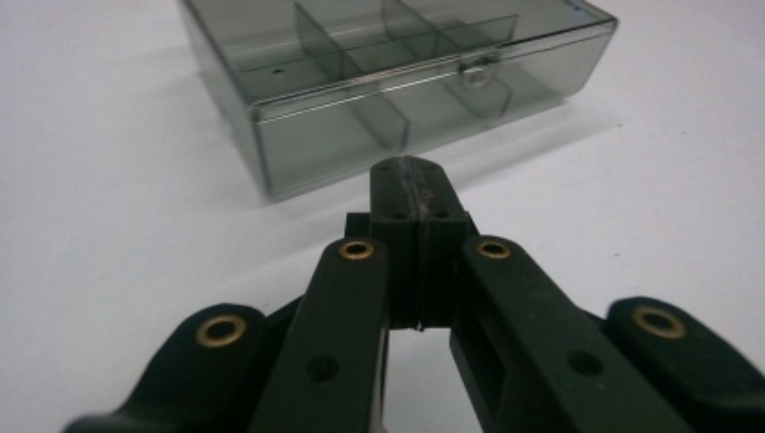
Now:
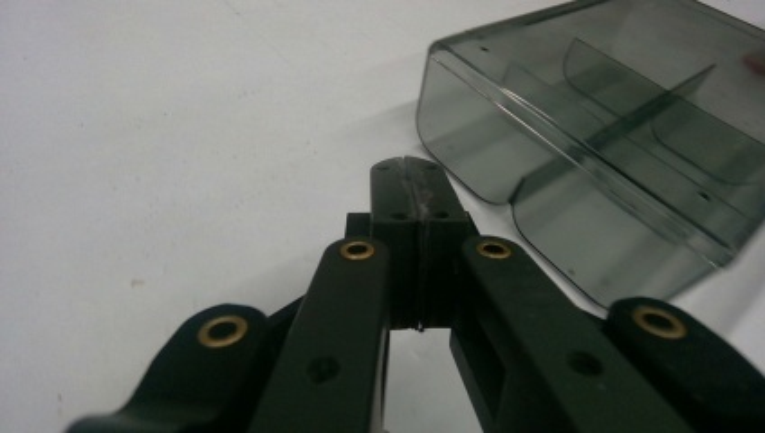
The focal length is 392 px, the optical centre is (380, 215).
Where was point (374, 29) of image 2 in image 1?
hidden
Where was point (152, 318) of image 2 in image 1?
hidden
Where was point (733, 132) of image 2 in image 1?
out of view
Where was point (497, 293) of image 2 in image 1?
on the gripper
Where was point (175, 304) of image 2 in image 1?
hidden
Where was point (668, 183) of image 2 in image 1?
out of view
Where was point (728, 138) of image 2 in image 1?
out of view
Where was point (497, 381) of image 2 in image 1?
on the gripper
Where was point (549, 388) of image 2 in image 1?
on the gripper
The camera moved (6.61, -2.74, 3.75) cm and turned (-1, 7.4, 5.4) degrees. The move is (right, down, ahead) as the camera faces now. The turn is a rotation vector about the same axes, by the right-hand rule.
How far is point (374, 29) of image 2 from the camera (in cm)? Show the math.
Match in image 1: hidden, so can't triangulate
Depth by eye: about 25.5 cm
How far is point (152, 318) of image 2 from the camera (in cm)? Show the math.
Match in image 1: hidden, so can't triangulate
Depth by eye: about 12.1 cm
